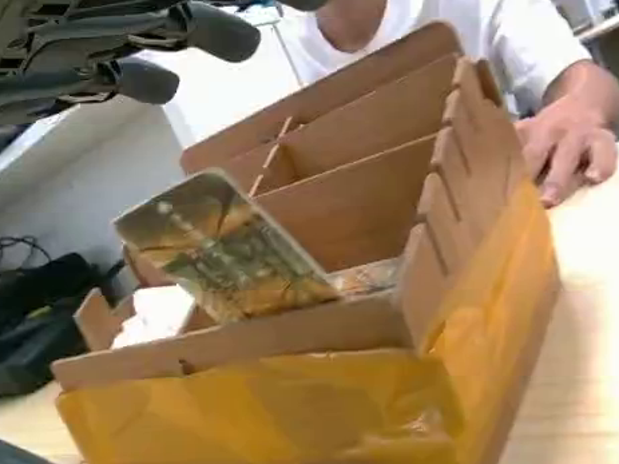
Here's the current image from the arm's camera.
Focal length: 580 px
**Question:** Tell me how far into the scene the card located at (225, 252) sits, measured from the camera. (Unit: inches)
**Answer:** 6.8 inches

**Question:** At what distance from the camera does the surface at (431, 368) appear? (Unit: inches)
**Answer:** 6.4 inches

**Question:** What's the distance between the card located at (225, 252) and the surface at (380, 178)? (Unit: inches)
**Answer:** 3.1 inches

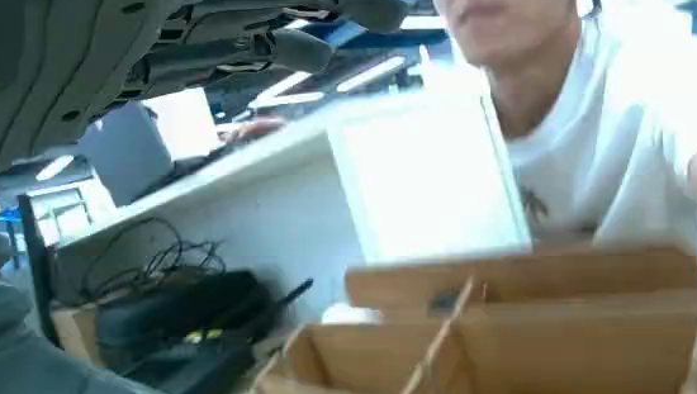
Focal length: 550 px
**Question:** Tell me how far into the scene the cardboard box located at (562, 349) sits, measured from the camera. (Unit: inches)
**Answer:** 7.7 inches

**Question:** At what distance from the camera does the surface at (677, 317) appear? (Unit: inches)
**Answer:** 6.6 inches

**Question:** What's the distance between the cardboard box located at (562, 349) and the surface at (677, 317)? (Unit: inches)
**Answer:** 1.7 inches

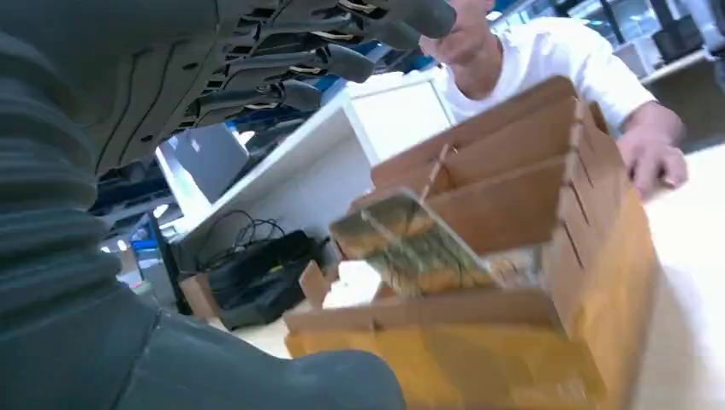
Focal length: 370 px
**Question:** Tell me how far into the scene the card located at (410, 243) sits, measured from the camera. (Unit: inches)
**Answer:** 5.8 inches

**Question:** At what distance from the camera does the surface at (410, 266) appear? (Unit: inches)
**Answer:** 6.2 inches

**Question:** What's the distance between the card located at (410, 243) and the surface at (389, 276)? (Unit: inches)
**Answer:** 1.1 inches

